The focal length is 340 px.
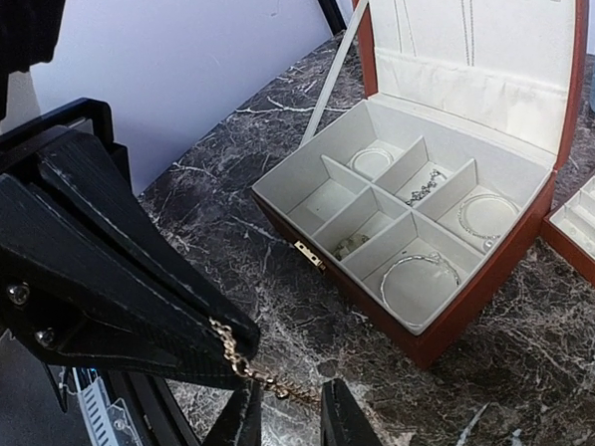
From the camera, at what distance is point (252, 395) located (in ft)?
0.263

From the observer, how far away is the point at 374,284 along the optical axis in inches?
11.12

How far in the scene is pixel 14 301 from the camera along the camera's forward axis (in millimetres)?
67

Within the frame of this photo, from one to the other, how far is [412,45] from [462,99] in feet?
0.245

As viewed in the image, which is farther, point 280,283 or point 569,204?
point 280,283

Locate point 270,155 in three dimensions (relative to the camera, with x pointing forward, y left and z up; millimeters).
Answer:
(485, 39, 97)

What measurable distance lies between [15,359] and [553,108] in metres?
0.808

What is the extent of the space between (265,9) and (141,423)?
0.774 m

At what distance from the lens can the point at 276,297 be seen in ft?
1.053

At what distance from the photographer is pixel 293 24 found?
706 mm

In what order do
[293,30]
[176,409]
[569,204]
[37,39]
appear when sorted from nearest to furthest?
[37,39]
[569,204]
[176,409]
[293,30]

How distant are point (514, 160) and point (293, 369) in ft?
0.824

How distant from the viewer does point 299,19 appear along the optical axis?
2.330 ft

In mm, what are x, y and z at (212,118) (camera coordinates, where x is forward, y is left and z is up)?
(681, 178, 219)

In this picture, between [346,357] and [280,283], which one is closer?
[346,357]

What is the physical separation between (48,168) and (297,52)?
77.9 centimetres

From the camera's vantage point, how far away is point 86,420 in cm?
29.8

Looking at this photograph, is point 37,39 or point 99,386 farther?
point 99,386

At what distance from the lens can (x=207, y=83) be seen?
644 mm

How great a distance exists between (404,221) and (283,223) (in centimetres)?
10.3

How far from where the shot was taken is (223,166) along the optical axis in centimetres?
51.9

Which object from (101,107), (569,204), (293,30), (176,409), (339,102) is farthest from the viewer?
(293,30)

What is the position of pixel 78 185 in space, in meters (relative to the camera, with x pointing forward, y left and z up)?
(0.074, 0.056, 0.009)
